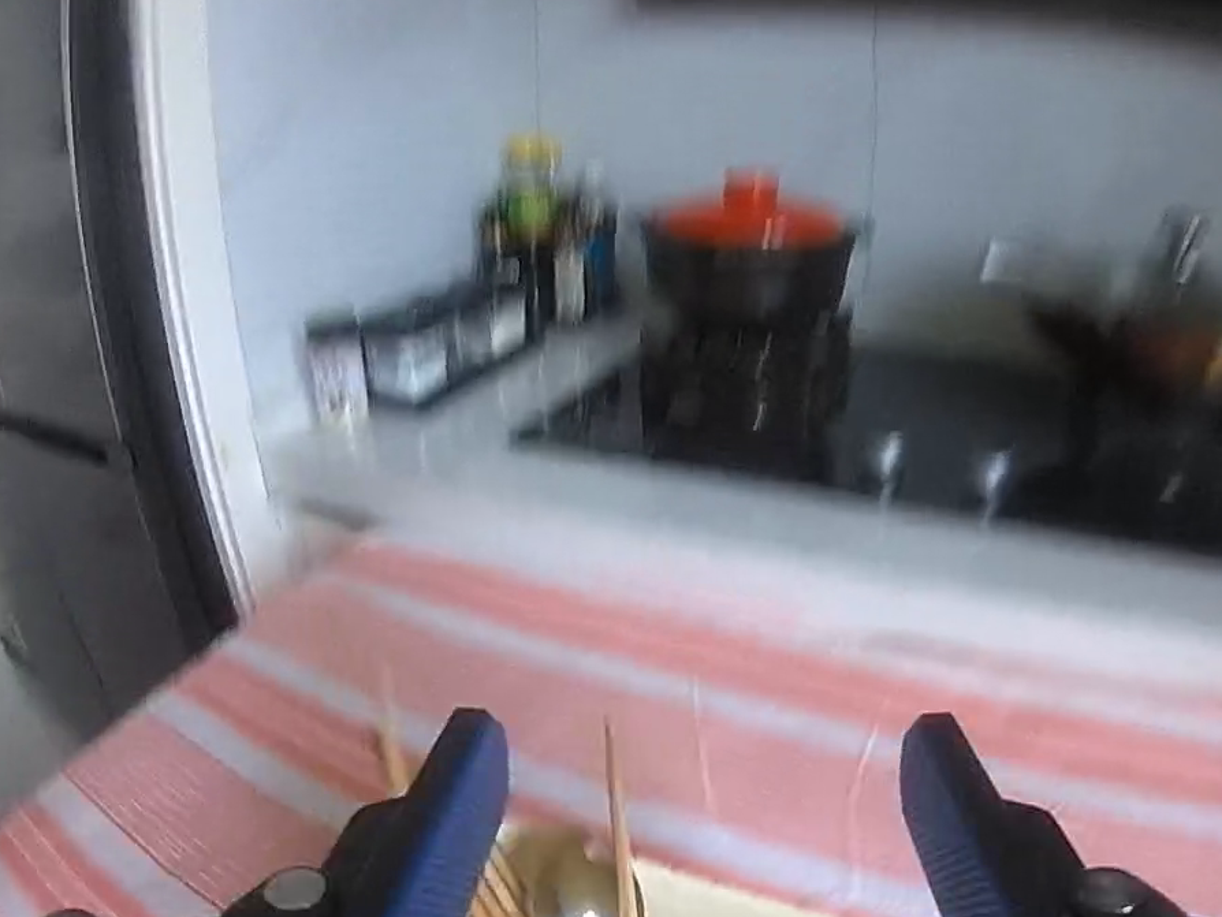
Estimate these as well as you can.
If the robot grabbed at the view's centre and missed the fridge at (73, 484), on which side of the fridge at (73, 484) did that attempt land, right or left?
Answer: right
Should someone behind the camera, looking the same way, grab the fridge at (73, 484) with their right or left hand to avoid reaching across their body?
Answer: left
